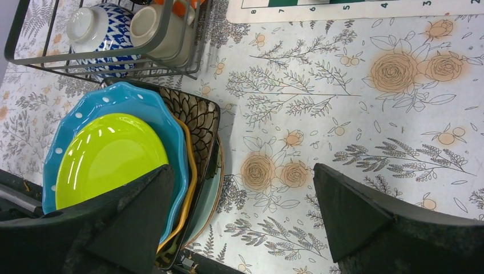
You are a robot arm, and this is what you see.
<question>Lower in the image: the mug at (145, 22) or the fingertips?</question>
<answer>the fingertips</answer>
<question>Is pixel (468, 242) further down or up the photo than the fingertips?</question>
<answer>down</answer>
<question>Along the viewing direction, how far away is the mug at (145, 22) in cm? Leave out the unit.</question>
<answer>27.7</answer>
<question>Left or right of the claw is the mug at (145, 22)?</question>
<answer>left</answer>
